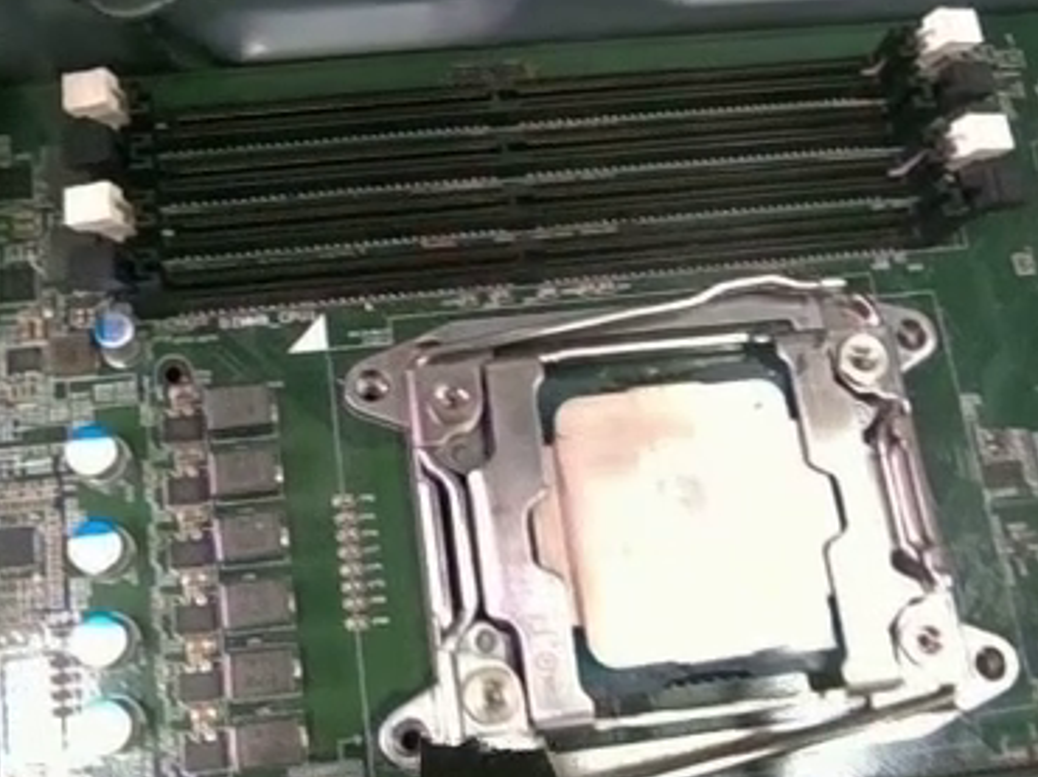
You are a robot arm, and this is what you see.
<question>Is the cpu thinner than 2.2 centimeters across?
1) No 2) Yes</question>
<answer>1</answer>
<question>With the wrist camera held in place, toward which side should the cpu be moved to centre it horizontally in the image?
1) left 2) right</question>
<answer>1</answer>
